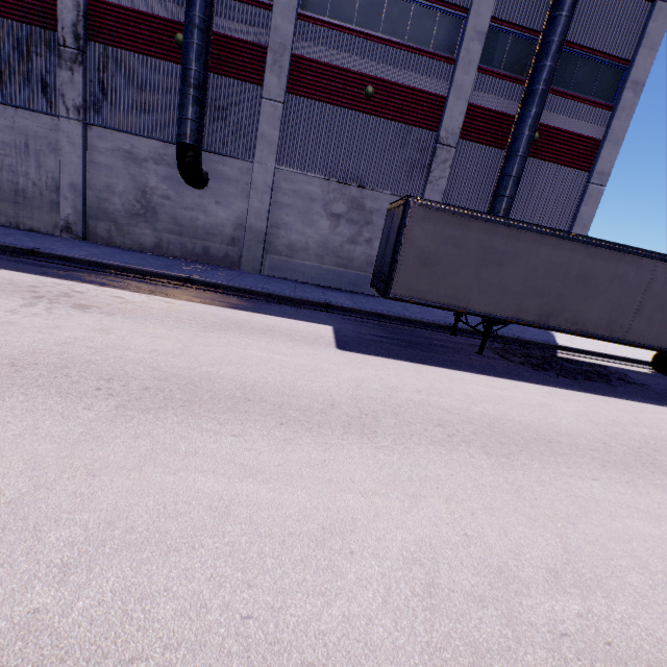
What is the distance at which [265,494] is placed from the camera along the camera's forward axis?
128 inches

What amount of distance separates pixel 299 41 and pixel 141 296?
1281 cm

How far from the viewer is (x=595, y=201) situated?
16688mm

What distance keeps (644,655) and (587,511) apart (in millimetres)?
1701

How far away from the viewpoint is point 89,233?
15352 mm

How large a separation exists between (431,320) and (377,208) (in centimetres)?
647

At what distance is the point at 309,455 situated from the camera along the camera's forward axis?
3.96 m

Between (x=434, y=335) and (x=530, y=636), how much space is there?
10.0 m

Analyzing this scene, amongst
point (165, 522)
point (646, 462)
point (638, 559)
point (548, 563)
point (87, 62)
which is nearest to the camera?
point (165, 522)

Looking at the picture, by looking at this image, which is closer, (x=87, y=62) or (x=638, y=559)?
(x=638, y=559)

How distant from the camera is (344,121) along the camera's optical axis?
14.9 meters

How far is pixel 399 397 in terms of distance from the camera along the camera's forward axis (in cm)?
612

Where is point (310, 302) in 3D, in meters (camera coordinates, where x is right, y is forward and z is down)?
(-0.87, 12.37, -1.14)

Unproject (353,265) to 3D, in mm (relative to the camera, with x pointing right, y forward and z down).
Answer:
(1022, 16766, -3432)

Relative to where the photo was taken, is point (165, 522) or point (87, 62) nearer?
point (165, 522)

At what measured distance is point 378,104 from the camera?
586 inches

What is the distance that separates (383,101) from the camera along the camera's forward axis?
14.9 m

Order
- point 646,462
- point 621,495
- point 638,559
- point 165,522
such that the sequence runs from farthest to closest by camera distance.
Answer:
point 646,462 → point 621,495 → point 638,559 → point 165,522

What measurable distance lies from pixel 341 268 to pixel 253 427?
43.7ft

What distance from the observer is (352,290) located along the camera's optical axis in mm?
17109

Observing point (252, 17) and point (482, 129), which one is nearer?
point (252, 17)

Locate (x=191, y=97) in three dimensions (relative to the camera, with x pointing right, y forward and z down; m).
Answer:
(-5.38, 12.62, -8.93)

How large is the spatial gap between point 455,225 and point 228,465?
851 centimetres
